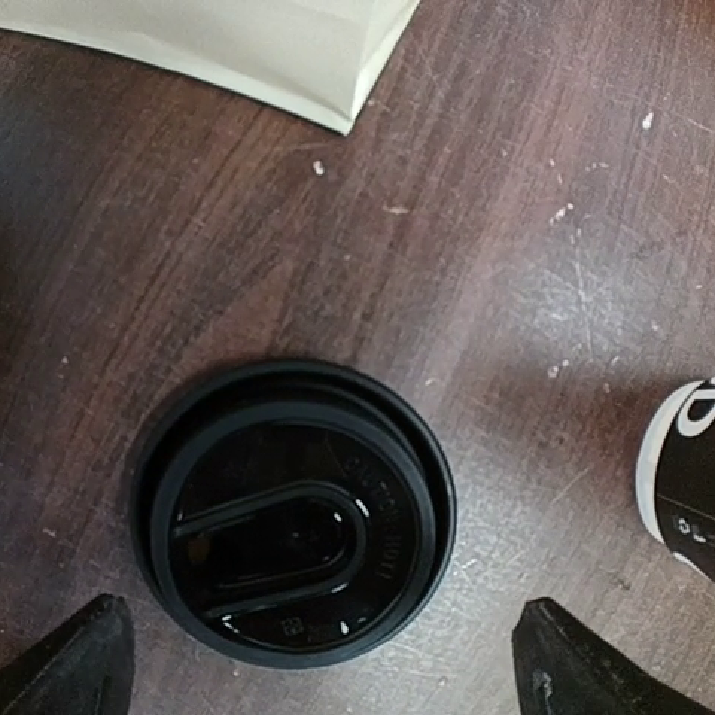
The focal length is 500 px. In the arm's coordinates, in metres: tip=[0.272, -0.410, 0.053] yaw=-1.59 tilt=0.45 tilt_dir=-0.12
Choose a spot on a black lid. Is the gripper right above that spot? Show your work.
Black lid: pixel (295, 510)
Spot straight below the gripper: (321, 588)
Gap right in the picture ≈ -0.006 m
Gap up in the picture ≈ 0.021 m
Picture right, in the arm's axes = (cos(yaw), sin(yaw)) = (cos(-1.59), sin(-1.59)) = (-0.019, -1.000)
Picture up, in the arm's axes = (-sin(yaw), cos(yaw)) = (1.000, -0.019)
Move = gap right · picture right + gap up · picture up = -0.006 · (-0.019, -1.000) + 0.021 · (1.000, -0.019) = (0.021, 0.006) m
Target = tip + move = (0.272, -0.410) + (0.021, 0.006) = (0.293, -0.404) m
Distance to move = √(0.021² + 0.006²) = 0.022 m
Lined up (within 0.02 m)? 0.022 ≥ 0.02, so no
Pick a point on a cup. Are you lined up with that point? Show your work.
Cup: pixel (709, 475)
Spot straight below the gripper: (321, 588)
Gap right in the picture ≈ 0.103 m
Gap up in the picture ≈ 0.027 m
Picture right, in the arm's axes = (cos(yaw), sin(yaw)) = (cos(-1.59), sin(-1.59)) = (-0.019, -1.000)
Picture up, in the arm's axes = (-sin(yaw), cos(yaw)) = (1.000, -0.019)
Move = gap right · picture right + gap up · picture up = 0.103 · (-0.019, -1.000) + 0.027 · (1.000, -0.019) = (0.025, -0.104) m
Target = tip + move = (0.272, -0.410) + (0.025, -0.104) = (0.297, -0.514) m
Distance to move = √(0.025² + (-0.104)²) = 0.107 m
Lined up (within 0.02 m)? 0.107 ≥ 0.02, so no
